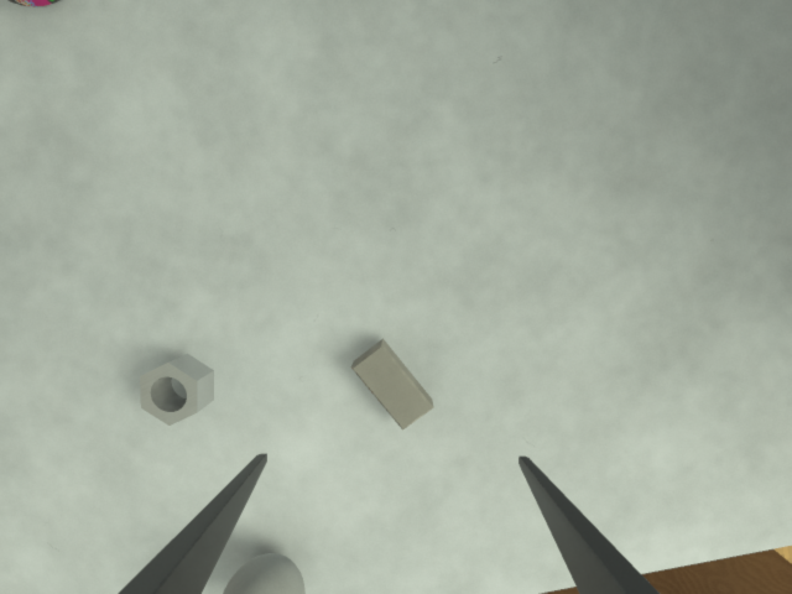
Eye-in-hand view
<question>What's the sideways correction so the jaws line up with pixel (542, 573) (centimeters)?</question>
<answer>right: 11.2 centimeters</answer>
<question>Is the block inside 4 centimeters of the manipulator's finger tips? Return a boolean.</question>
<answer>false</answer>
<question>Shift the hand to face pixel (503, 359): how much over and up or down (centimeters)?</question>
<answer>right: 7.6 centimeters, then up: 0.7 centimeters</answer>
